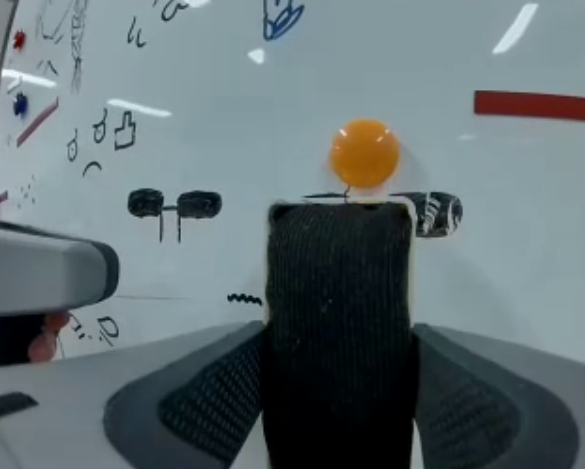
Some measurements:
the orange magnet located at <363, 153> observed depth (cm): 11
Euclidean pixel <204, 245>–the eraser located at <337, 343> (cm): 10
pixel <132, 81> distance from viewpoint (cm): 17
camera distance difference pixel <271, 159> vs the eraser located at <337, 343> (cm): 4
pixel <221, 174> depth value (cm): 15
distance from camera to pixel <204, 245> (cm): 16
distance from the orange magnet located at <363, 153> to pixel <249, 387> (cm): 10
